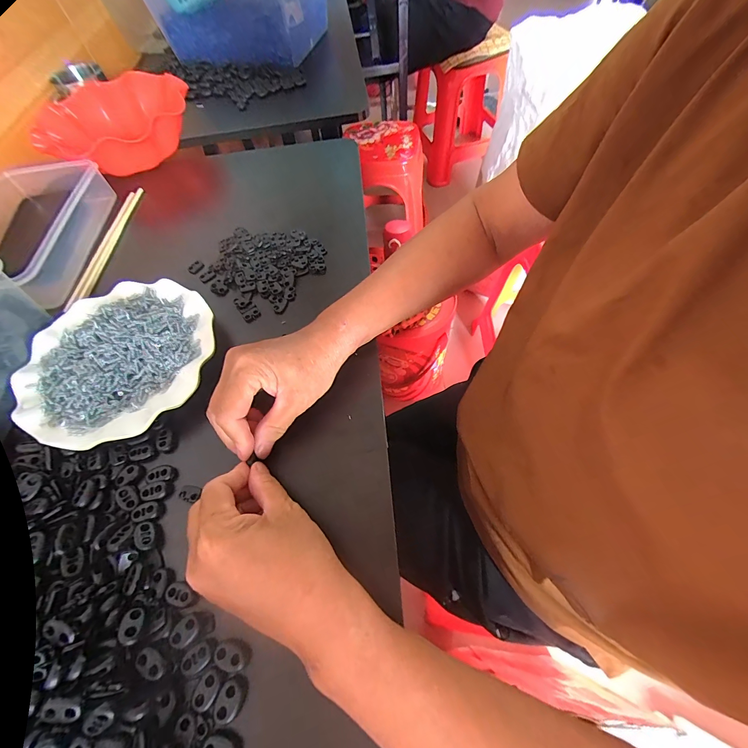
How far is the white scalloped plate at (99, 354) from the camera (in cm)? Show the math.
Edges: (21, 430), (204, 299)
Actual size ~ 21.8 cm
Size in pixels = sqrt((204 - 21)**2 + (430 - 299)**2) = 225 px
Focal length ~ 340 px
Distance from the camera = focal length * actual size / size in pixels = 340 * 21.8 / 225 = 32.9 cm
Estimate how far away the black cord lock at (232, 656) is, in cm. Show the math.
Edges: (213, 656), (251, 656)
Actual size ~ 2.4 cm
Size in pixels = 251 - 213 = 38 px
Distance from the camera = focal length * actual size / size in pixels = 340 * 2.4 / 38 = 21.5 cm
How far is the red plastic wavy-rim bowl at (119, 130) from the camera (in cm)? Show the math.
Edges: (32, 124), (182, 124)
Actual size ~ 24.3 cm
Size in pixels = 182 - 32 = 150 px
Distance from the camera = focal length * actual size / size in pixels = 340 * 24.3 / 150 = 55.1 cm
